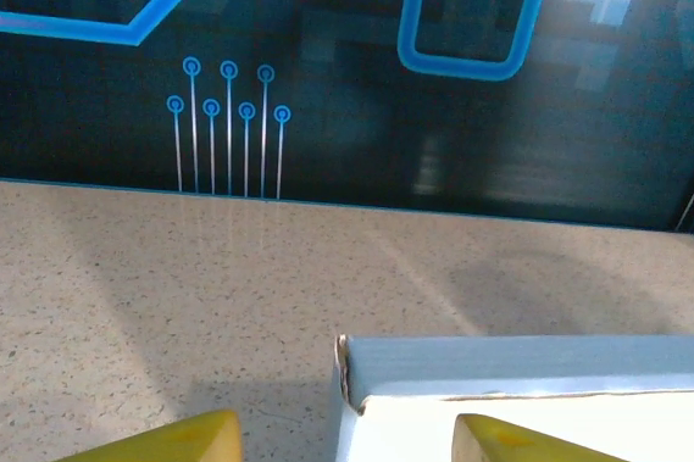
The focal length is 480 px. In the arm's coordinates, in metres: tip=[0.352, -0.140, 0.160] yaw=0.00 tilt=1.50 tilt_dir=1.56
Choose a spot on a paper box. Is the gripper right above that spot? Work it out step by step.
Paper box: at (522, 369)
Spot straight below the gripper: below the picture
Error right in the picture ~ 0.057 m
Error up in the picture ~ 0.046 m
Picture right, in the arm's axes = (cos(yaw), sin(yaw)) = (cos(0.00), sin(0.00)) = (1.000, 0.000)
Picture up, in the arm's axes = (-sin(yaw), cos(yaw)) = (0.000, 1.000)
Move = error right * picture right + error up * picture up = 0.057 * (1.000, 0.000) + 0.046 * (0.000, 1.000) = (0.057, 0.046) m
Goal = tip + move = (0.352, -0.140) + (0.057, 0.046) = (0.409, -0.094) m
Length of the move = sqrt(0.057**2 + 0.046**2) = 0.073 m
Lined up (within 0.02 m)? 0.073 >= 0.02, so no
